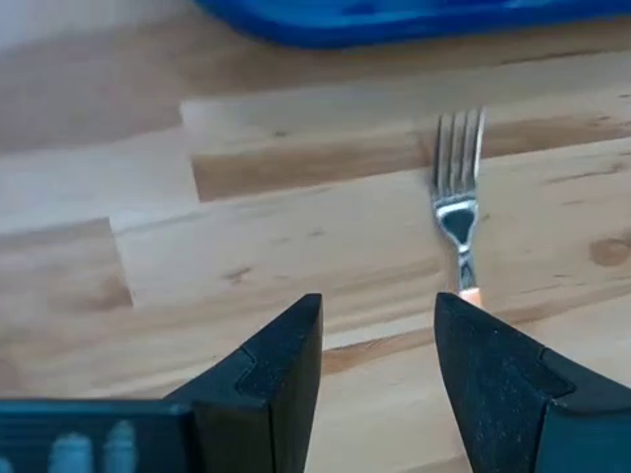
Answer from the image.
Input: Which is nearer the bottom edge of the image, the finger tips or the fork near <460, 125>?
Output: The finger tips.
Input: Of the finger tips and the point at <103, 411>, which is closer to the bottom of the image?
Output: The point at <103, 411>.
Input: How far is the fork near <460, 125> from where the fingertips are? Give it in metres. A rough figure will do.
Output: 0.13m.
